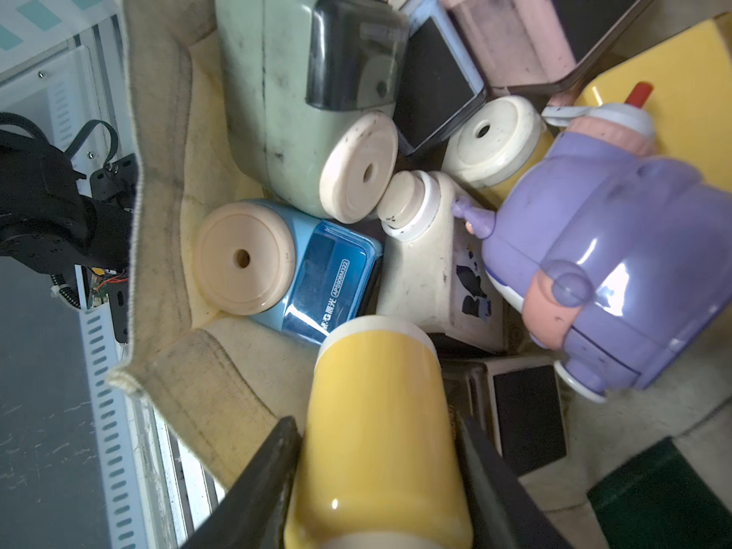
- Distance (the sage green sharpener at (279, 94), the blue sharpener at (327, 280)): 7.4 centimeters
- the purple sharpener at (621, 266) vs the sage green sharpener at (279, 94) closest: the purple sharpener
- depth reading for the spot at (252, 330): 14.5 centimeters
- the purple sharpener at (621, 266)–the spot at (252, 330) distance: 14.3 centimeters
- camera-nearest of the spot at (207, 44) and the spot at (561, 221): the spot at (561, 221)
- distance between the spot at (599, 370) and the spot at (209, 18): 19.0 centimeters
